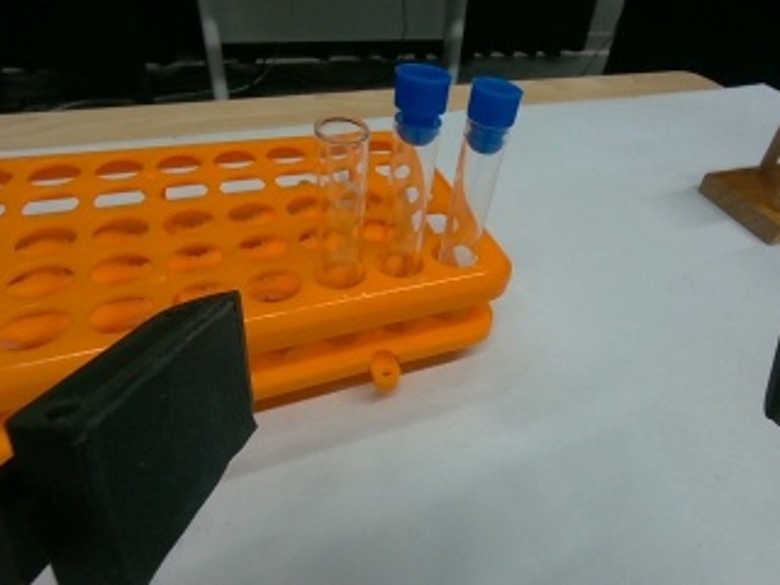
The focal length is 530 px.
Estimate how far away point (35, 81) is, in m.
1.587
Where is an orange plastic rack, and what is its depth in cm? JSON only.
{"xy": [93, 237], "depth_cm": 18.6}
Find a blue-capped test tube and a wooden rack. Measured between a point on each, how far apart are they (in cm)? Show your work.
Blue-capped test tube: pixel (420, 79), depth ≈ 14.8 cm
Wooden rack: pixel (761, 196), depth ≈ 35.2 cm
Difference across the image ≈ 21.3 cm
Depth difference = 35.2 - 14.8 = 20.4 cm
Straight-line distance = √(difference across the image² + depth difference²) = √(21.3² + 20.4²) = 29.5 cm
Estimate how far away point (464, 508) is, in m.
0.180
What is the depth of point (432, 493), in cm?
18.2
